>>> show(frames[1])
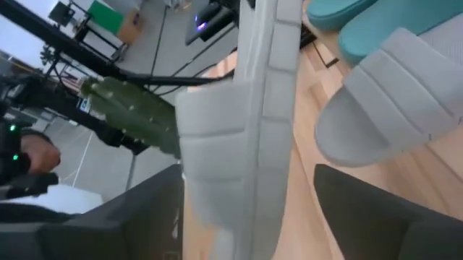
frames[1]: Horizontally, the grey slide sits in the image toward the right.
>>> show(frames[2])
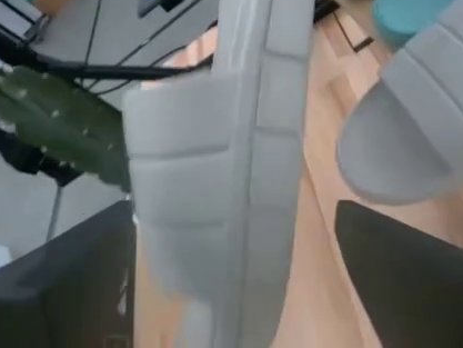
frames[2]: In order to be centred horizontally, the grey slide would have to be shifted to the left.
